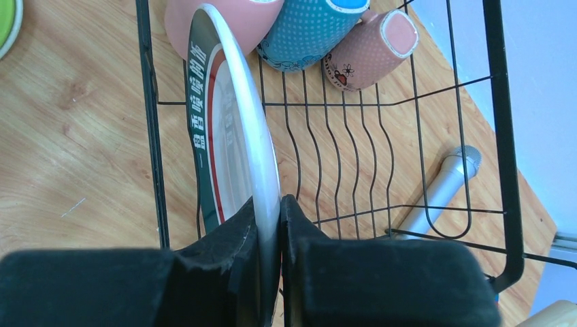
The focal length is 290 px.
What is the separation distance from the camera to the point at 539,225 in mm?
598

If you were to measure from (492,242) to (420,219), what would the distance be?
233 mm

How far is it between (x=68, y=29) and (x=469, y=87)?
56.5 cm

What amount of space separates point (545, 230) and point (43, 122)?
0.850 m

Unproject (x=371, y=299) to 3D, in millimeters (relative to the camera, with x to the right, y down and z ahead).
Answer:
(9, 14, 31)

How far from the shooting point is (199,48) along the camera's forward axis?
196 millimetres

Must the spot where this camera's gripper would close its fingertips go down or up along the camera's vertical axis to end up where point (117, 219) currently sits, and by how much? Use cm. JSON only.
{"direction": "down", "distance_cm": 3.3}

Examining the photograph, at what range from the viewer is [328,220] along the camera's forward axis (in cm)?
35.3

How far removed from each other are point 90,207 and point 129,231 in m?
0.039

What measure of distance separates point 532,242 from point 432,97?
391mm

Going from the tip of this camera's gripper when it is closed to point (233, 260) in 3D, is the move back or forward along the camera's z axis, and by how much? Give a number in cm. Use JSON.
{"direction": "back", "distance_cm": 9.0}

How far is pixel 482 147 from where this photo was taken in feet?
1.699

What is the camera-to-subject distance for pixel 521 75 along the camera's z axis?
1.447 ft

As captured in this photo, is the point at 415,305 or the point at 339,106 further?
the point at 339,106

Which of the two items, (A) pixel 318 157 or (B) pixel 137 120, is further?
(A) pixel 318 157

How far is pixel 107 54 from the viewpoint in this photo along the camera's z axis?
0.858 ft

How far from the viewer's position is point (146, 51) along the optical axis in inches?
5.40

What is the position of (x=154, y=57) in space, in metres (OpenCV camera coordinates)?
(-0.126, -0.100, 0.279)

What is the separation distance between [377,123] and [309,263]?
39.6 cm

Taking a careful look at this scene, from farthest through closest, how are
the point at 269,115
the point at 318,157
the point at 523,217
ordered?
the point at 523,217
the point at 318,157
the point at 269,115

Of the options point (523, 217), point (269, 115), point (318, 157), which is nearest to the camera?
point (269, 115)

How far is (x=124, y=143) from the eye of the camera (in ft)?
0.867

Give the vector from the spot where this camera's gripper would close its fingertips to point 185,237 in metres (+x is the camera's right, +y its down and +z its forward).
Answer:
(-0.092, 0.056, 0.135)

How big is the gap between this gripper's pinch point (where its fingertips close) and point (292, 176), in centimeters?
18.8

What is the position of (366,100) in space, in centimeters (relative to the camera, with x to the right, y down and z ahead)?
(10.9, -8.3, 39.4)

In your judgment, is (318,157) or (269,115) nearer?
(269,115)

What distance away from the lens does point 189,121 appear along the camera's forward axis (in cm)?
25.9
